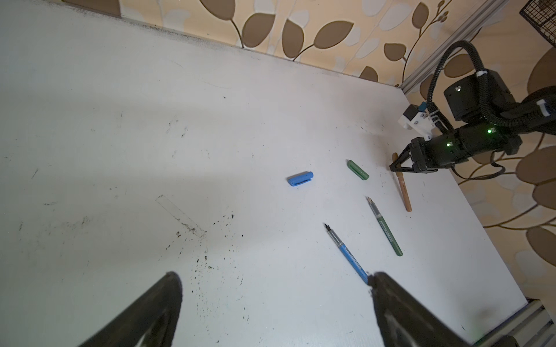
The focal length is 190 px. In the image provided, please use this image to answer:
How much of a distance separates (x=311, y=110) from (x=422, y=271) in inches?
16.59

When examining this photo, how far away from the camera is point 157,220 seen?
0.273 m

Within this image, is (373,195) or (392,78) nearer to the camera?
(373,195)

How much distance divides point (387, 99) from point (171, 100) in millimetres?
684

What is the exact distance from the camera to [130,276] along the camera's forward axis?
0.777 ft

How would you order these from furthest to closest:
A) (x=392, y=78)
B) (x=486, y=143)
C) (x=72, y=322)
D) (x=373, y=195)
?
(x=392, y=78), (x=373, y=195), (x=486, y=143), (x=72, y=322)

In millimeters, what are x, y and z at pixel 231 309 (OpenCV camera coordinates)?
(-61, 172, 259)

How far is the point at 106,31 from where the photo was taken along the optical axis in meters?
0.382

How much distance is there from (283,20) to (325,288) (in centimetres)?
58.7

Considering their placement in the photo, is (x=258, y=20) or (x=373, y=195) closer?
(x=373, y=195)

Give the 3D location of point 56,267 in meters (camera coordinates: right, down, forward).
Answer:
(-0.249, 0.100, 0.217)

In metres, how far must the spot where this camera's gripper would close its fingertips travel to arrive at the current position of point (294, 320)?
0.240

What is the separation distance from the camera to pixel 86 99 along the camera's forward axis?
12.21 inches

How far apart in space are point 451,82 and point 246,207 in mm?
837

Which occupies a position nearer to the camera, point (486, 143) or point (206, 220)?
point (206, 220)

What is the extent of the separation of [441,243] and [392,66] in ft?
1.913

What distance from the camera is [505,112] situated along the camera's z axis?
301 millimetres

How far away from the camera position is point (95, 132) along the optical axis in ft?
0.964

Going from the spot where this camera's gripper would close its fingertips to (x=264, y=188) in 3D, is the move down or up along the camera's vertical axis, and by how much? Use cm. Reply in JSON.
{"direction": "up", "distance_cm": 2.4}

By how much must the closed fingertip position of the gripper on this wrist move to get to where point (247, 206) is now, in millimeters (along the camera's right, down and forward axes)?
(-50, 3, 235)

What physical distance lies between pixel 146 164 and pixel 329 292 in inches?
13.74

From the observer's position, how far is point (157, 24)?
460mm

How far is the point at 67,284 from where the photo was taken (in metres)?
0.215

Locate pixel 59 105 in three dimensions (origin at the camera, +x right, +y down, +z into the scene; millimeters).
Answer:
(-328, -94, 292)

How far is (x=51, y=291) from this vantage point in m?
0.208

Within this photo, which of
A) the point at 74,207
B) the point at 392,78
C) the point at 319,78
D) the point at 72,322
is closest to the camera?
the point at 72,322

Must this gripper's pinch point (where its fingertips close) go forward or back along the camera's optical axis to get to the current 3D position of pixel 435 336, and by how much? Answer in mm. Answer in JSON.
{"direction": "back", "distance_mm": 35}
